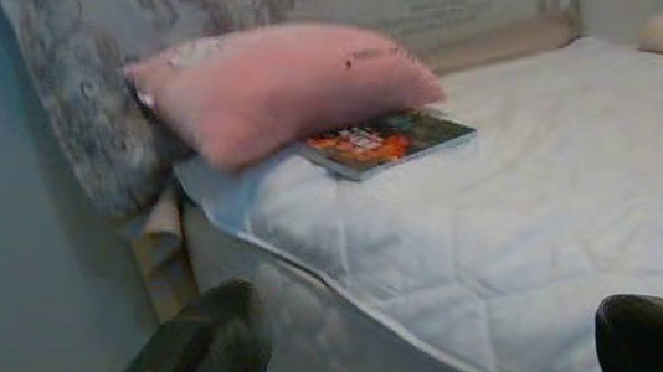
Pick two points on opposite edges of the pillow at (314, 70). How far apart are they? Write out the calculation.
True size ≈ 33.2 cm
Edges: (165, 122), (396, 43)
Size in the image = sqrt((396 - 165)^2 + (122 - 43)^2) = 244 px
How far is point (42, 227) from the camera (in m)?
0.79
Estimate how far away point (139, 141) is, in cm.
68.7
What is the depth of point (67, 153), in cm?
66.9
